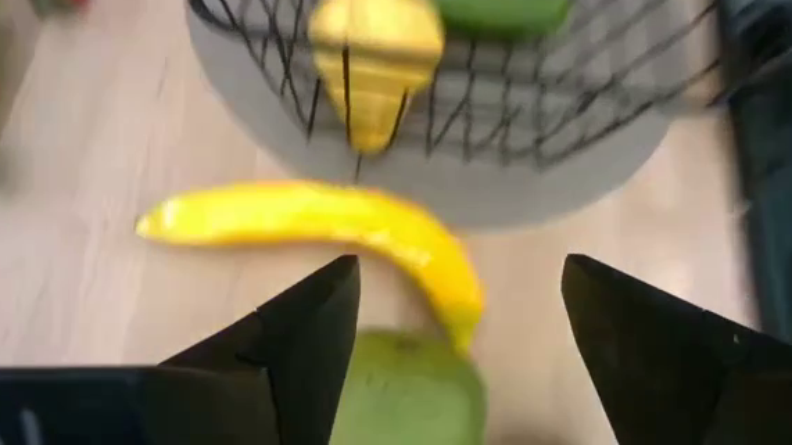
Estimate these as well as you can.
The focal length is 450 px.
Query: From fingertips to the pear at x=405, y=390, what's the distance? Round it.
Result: Around 4 inches.
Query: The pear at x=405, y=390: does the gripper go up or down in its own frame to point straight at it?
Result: Down.
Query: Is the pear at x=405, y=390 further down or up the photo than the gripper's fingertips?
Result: Down.
